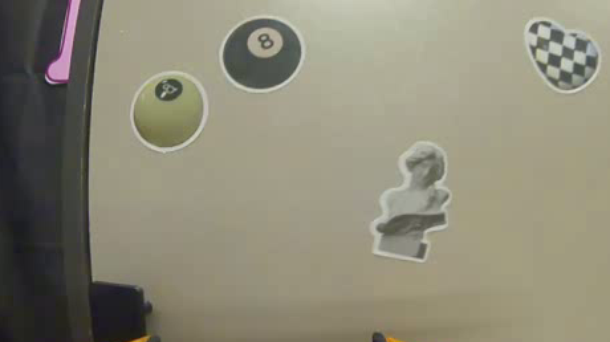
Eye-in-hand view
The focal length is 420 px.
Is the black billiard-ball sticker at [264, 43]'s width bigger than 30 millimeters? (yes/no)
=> yes
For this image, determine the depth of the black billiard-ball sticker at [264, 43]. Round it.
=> about 22 centimeters
